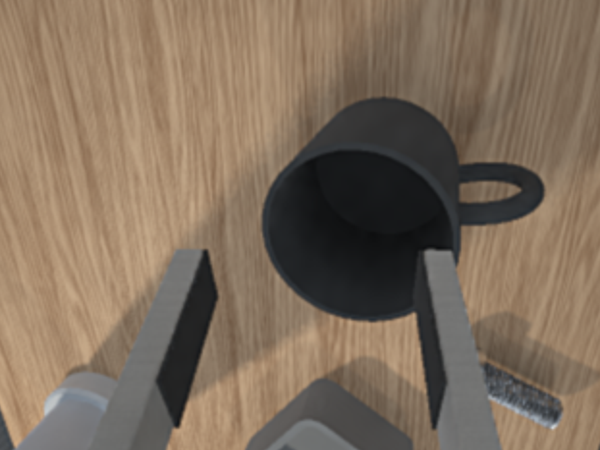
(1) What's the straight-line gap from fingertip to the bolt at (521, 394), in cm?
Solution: 20.6 cm.
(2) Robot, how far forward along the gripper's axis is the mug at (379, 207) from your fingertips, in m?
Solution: 0.113 m.
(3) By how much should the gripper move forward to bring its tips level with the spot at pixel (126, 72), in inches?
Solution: 6.4 in.
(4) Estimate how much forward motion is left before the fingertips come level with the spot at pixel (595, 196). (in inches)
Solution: 3.9 in.
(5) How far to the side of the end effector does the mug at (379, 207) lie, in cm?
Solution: Right by 2.8 cm.
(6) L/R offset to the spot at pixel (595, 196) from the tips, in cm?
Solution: Right by 14.2 cm.
